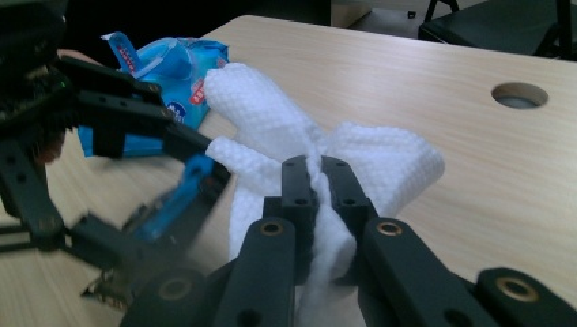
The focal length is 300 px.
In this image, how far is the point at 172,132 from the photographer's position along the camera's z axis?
17.1cm

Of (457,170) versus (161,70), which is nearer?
(457,170)

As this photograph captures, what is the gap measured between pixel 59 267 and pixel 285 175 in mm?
294

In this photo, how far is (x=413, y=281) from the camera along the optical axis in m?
0.052

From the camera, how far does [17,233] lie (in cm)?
11.3

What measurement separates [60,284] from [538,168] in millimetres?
423

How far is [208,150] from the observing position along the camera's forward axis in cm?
11.7

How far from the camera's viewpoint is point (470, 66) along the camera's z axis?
0.362 meters

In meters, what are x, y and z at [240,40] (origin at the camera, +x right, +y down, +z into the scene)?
(-0.090, -0.230, 0.554)

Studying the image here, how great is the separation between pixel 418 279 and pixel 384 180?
4.9 cm

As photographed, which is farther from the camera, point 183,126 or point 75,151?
point 75,151

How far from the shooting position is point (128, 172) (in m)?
0.348

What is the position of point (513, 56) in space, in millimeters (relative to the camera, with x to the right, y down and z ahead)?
(275, -130, 358)

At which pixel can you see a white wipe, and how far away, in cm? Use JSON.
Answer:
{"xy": [368, 156], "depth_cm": 10.7}

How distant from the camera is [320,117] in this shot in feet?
1.142

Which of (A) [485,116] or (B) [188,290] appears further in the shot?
(A) [485,116]

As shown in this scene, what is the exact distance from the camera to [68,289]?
25.3 centimetres

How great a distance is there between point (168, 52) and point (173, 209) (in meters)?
0.284
